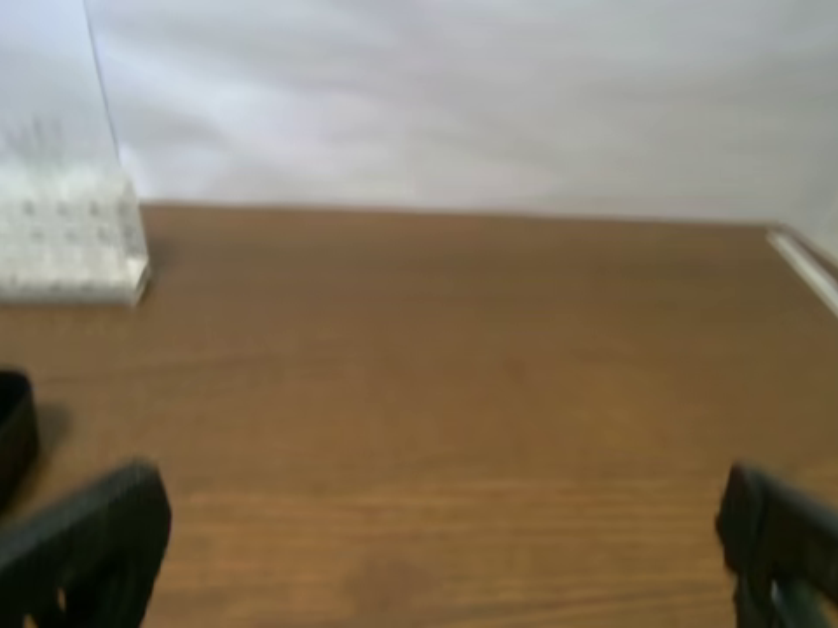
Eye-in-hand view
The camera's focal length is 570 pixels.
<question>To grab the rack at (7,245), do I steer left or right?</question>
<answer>left</answer>
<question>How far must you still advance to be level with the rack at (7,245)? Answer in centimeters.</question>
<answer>30.5</answer>
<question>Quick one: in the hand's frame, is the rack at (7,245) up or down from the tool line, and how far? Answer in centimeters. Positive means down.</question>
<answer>7.2</answer>
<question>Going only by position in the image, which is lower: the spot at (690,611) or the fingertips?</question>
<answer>the spot at (690,611)</answer>
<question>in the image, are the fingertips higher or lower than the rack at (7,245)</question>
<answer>lower</answer>
